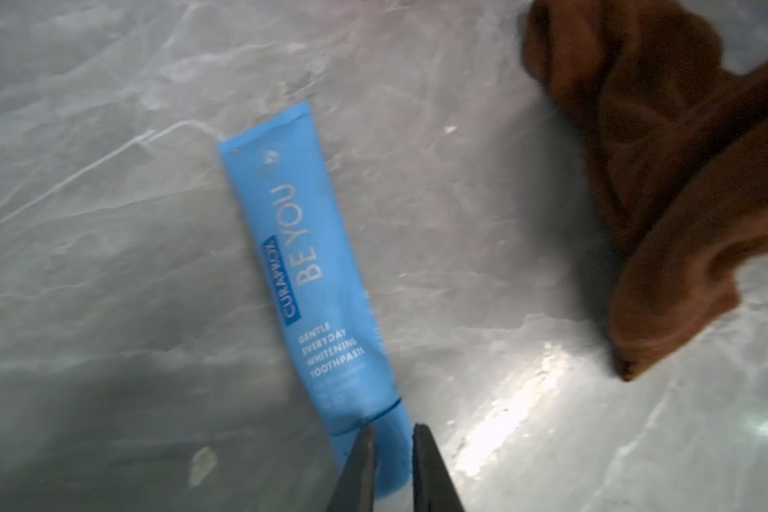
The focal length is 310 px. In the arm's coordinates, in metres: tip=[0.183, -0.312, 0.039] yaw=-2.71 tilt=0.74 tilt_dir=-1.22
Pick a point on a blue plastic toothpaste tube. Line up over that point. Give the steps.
Blue plastic toothpaste tube: pixel (302, 257)
Going straight down, the gripper lands at: (399, 429)
Error right in the image: about -0.036 m
Error up in the image: about 0.057 m
Image right, in the arm's axes = (cos(yaw), sin(yaw)) = (cos(-2.71), sin(-2.71)) = (-0.908, -0.418)
Image up, in the arm's axes = (-sin(yaw), cos(yaw)) = (0.418, -0.908)
Move = error right * image right + error up * image up = -0.036 * (-0.908, -0.418) + 0.057 * (0.418, -0.908) = (0.057, -0.037) m
Target = tip + move = (0.183, -0.312) + (0.057, -0.037) = (0.240, -0.349) m
Length of the move = sqrt(0.057^2 + (-0.037)^2) = 0.068 m
Lined up already (within 0.02 m)? 0.068 >= 0.02, so no
